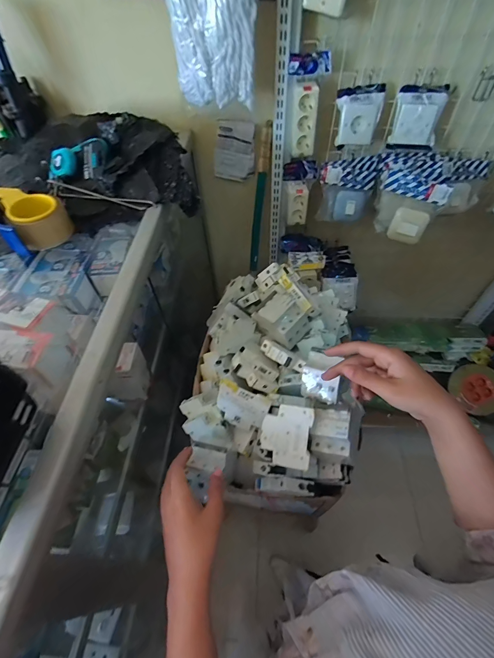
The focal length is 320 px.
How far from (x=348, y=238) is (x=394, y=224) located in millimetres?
512

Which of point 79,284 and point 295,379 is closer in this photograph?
point 295,379

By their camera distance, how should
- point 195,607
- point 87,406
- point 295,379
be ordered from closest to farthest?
point 195,607, point 87,406, point 295,379

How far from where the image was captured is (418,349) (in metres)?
1.431

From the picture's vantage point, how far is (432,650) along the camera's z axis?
0.715 feet

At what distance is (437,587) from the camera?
25.7 cm

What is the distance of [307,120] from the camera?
80.6 centimetres

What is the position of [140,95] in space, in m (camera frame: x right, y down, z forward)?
(-0.288, -0.635, 0.855)

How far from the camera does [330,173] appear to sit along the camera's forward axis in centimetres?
84.5

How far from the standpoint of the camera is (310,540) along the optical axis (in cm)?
125.5

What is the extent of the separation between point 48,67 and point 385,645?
1248 millimetres

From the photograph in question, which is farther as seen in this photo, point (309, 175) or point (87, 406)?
point (309, 175)

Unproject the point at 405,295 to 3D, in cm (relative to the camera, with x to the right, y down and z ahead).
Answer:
(73.0, -15.4, 145.0)

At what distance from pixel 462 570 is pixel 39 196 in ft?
2.666

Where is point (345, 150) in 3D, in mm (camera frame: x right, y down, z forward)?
(280, -510, 900)

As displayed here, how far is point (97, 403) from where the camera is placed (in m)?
0.410

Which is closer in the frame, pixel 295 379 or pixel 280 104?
pixel 295 379

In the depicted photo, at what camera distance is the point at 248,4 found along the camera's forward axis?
59.8 cm

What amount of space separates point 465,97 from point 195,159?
29.21 inches

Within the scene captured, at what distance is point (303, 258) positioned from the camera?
0.971 metres

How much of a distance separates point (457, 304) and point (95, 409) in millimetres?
1528

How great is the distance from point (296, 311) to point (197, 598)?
371 millimetres

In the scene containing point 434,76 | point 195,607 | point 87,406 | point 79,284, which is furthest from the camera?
point 434,76
